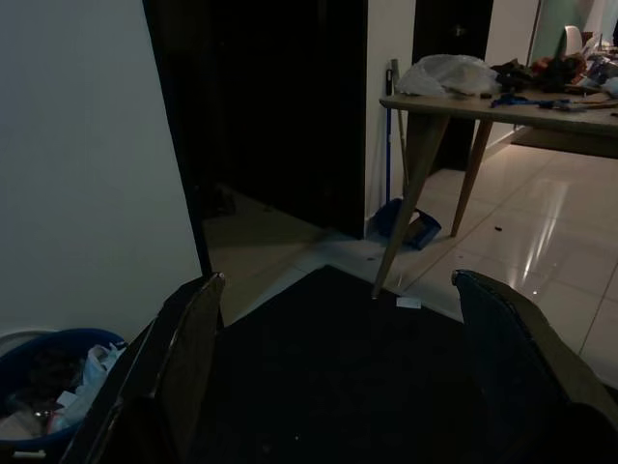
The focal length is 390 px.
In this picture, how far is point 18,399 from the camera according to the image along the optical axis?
826 mm

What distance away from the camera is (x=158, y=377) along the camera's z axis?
2.69 inches

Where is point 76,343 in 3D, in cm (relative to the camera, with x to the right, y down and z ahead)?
(-54.0, 27.8, 91.6)

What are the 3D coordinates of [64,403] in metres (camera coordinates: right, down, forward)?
(-0.514, 0.377, 0.826)

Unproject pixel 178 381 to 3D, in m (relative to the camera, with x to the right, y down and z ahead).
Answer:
(-0.025, 0.030, 0.075)

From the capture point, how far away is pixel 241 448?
91.0 centimetres

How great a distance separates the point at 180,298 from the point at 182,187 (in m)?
1.025

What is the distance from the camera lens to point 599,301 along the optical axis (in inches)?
54.80

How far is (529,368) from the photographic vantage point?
0.240 feet

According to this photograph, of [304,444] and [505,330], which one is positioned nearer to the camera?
[505,330]

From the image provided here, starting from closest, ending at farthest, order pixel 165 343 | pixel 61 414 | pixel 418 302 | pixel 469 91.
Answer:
pixel 165 343 < pixel 61 414 < pixel 469 91 < pixel 418 302

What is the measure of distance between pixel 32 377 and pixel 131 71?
2.308ft

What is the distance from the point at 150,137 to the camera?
959 mm

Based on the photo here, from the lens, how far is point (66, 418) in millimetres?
798

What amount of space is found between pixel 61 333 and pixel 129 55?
654mm

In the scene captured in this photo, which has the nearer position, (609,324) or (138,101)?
(138,101)

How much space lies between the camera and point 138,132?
93.5 cm

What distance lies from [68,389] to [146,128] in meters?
0.616

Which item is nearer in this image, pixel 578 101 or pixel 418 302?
pixel 578 101

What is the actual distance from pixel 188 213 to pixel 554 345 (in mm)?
1093

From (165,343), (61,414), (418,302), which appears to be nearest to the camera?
(165,343)

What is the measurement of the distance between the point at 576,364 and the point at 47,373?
3.392 ft

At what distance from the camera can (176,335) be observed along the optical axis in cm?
7.7
